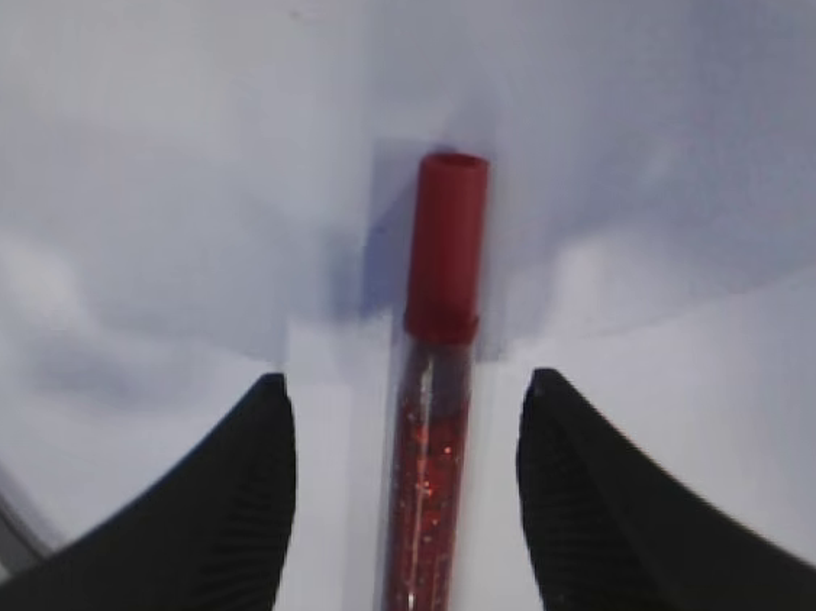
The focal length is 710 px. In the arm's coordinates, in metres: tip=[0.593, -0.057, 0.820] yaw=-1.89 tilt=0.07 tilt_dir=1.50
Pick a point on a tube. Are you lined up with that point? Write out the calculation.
Tube: pixel (429, 485)
Where the gripper would land: (405, 343)
Error right in the picture ≈ 0.005 m
Error up in the picture ≈ -0.028 m
Picture right, in the arm's axes = (cos(yaw), sin(yaw)) = (cos(-1.89), sin(-1.89)) = (-0.314, -0.949)
Picture up, in the arm's axes = (-sin(yaw), cos(yaw)) = (0.949, -0.314)
Move = error right · picture right + error up · picture up = 0.005 · (-0.314, -0.949) + (-0.028) · (0.949, -0.314) = (-0.028, 0.004) m
Goal = tip + move = (0.593, -0.057) + (-0.028, 0.004) = (0.565, -0.053) m
Distance to move = √((-0.028)² + 0.004²) = 0.028 m
Lined up (within 0.02 m)? 0.028 ≥ 0.02, so no
